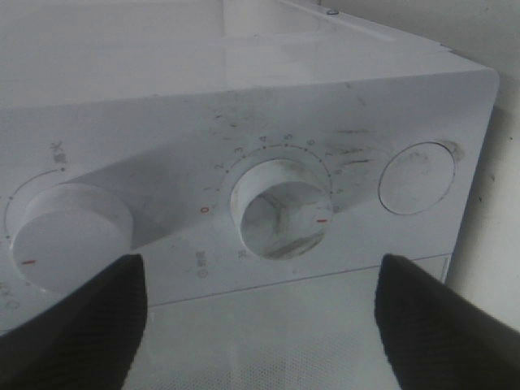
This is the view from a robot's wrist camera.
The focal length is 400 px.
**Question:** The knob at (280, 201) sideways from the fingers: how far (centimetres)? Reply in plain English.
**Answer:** From here, 0.8 cm to the right.

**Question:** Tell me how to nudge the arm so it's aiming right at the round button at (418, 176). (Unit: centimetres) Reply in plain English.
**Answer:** 6.9 cm to the right and 1.1 cm up in the gripper's frame.

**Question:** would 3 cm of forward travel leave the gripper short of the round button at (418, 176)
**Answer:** yes

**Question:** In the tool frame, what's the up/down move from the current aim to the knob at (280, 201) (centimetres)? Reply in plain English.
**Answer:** Move 1.3 cm up.

